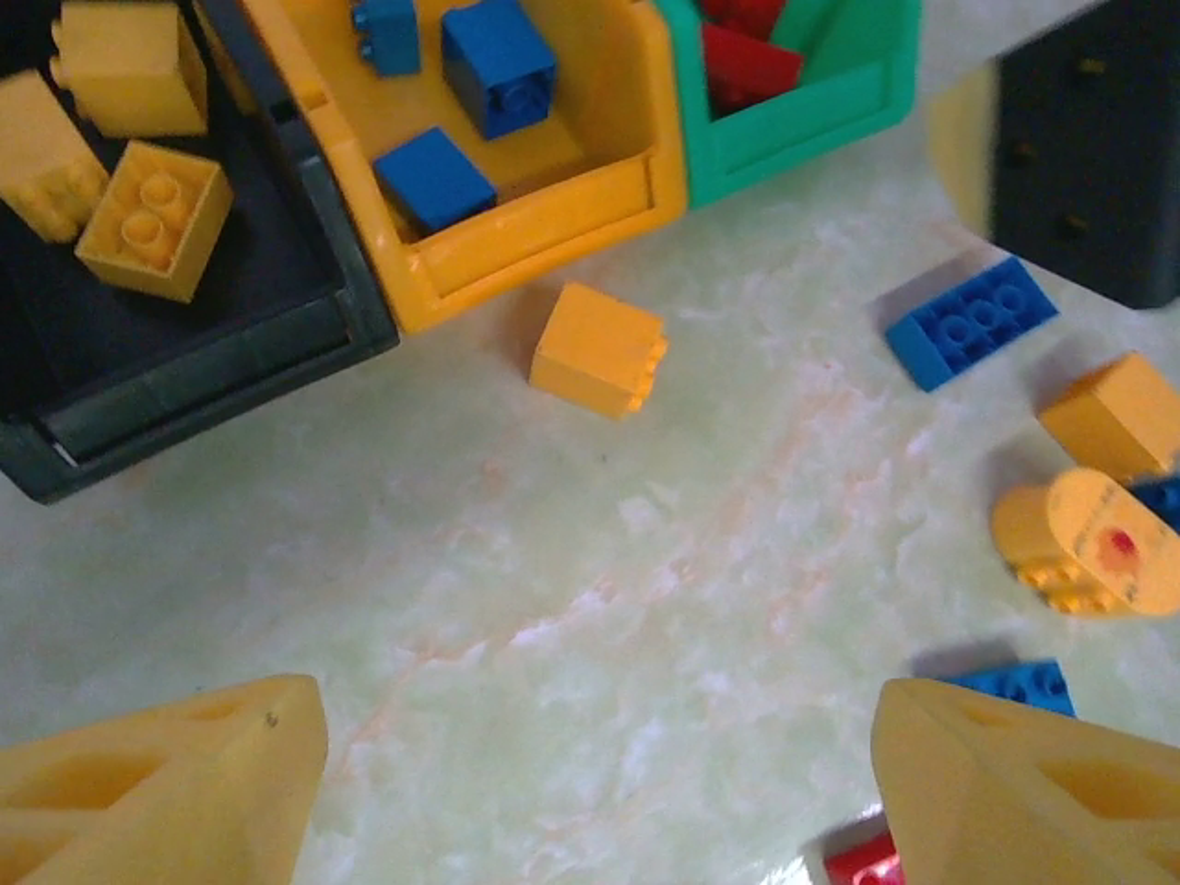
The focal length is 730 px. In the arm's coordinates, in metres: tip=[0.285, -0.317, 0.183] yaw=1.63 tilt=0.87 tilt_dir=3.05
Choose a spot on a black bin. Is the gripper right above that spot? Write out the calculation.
Black bin: at (203, 397)
Spot straight below the gripper: (516, 687)
Gap right in the picture ≈ -0.105 m
Gap up in the picture ≈ 0.083 m
Picture right, in the arm's axes = (cos(yaw), sin(yaw)) = (cos(1.63), sin(1.63)) = (-0.059, 0.998)
Picture up, in the arm's axes = (-sin(yaw), cos(yaw)) = (-0.998, -0.059)
Move = gap right · picture right + gap up · picture up = -0.105 · (-0.059, 0.998) + 0.083 · (-0.998, -0.059) = (-0.077, -0.110) m
Target = tip + move = (0.285, -0.317) + (-0.077, -0.110) = (0.208, -0.427) m
Distance to move = √((-0.077)² + (-0.110)²) = 0.134 m
Lined up (within 0.02 m)? 0.134 ≥ 0.02, so no
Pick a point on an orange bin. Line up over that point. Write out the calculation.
Orange bin: at (533, 216)
Spot straight below the gripper: (516, 687)
Gap right in the picture ≈ -0.006 m (measured parallel to the ground, though from here the point appears right of the landing spot)
Gap up in the picture ≈ 0.155 m
Picture right, in the arm's axes = (cos(yaw), sin(yaw)) = (cos(1.63), sin(1.63)) = (-0.059, 0.998)
Picture up, in the arm's axes = (-sin(yaw), cos(yaw)) = (-0.998, -0.059)
Move = gap right · picture right + gap up · picture up = -0.006 · (-0.059, 0.998) + 0.155 · (-0.998, -0.059) = (-0.154, -0.015) m
Target = tip + move = (0.285, -0.317) + (-0.154, -0.015) = (0.131, -0.332) m
Distance to move = √((-0.154)² + (-0.015)²) = 0.155 m
Lined up before moving (within 0.02 m)? 0.155 ≥ 0.02, so no
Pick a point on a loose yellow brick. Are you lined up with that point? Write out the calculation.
Loose yellow brick: at (600, 347)
Spot straight below the gripper: (516, 687)
Gap right in the picture ≈ 0.021 m
Gap up in the picture ≈ 0.114 m
Picture right, in the arm's axes = (cos(yaw), sin(yaw)) = (cos(1.63), sin(1.63)) = (-0.059, 0.998)
Picture up, in the arm's axes = (-sin(yaw), cos(yaw)) = (-0.998, -0.059)
Move = gap right · picture right + gap up · picture up = 0.021 · (-0.059, 0.998) + 0.114 · (-0.998, -0.059) = (-0.115, 0.014) m
Target = tip + move = (0.285, -0.317) + (-0.115, 0.014) = (0.170, -0.303) m
Distance to move = √((-0.115)² + 0.014²) = 0.116 m
Lined up (within 0.02 m)? 0.116 ≥ 0.02, so no
